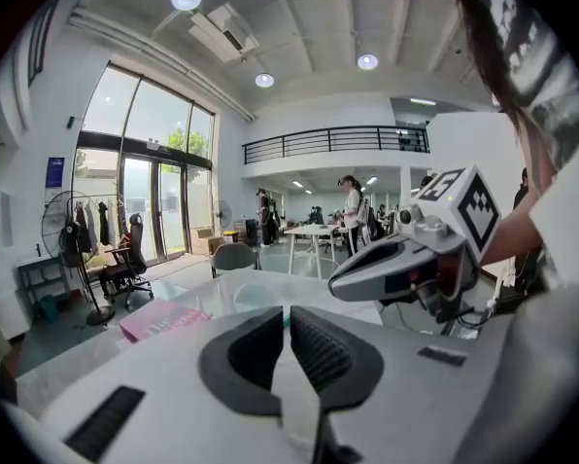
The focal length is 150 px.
How far into the scene is the pouch near (x=252, y=296), counting from the camera?
(1) 1.3 m (2) 0.4 m (3) 0.7 m
Answer: (2)
I want to know how far the surface at (x=190, y=162) is from the camera.
(1) 3.2 m (2) 6.1 m (3) 11.3 m
Answer: (1)
Quick one: depth of the surface at (x=203, y=186)?
(1) 2.2 m (2) 3.8 m (3) 1.3 m
Answer: (2)
Estimate the distance between the camera and the surface at (x=401, y=132).
(1) 3.7 m (2) 1.9 m (3) 7.0 m
Answer: (1)
